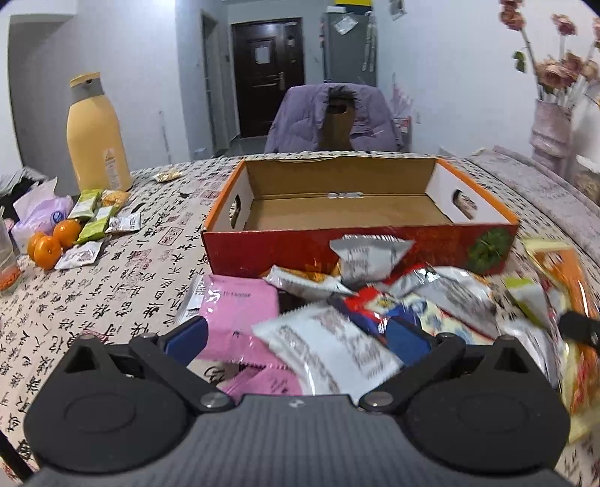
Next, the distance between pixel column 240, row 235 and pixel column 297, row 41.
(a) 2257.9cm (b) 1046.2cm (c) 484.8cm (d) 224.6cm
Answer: c
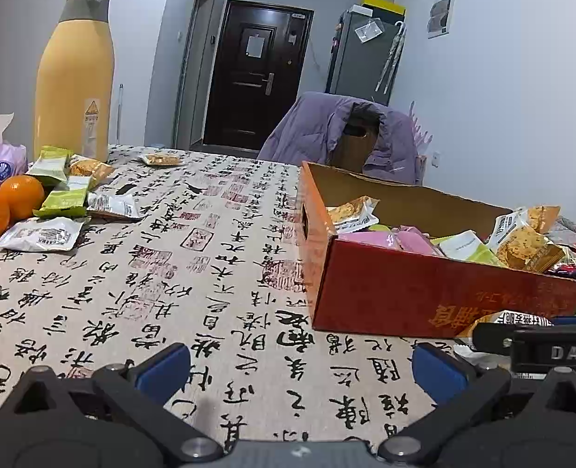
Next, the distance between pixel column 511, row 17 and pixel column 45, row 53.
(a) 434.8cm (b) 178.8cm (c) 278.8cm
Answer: b
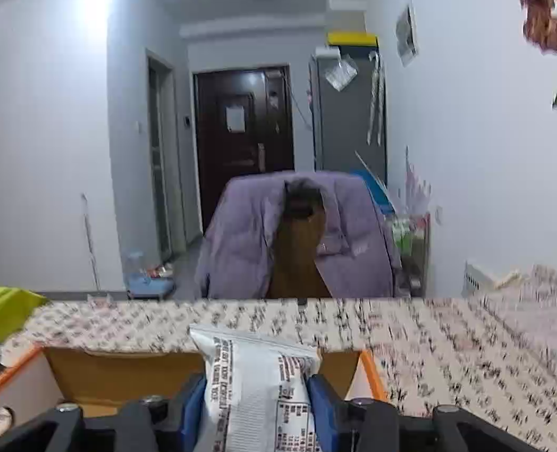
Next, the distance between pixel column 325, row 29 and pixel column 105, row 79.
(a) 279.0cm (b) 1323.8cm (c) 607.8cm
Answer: a
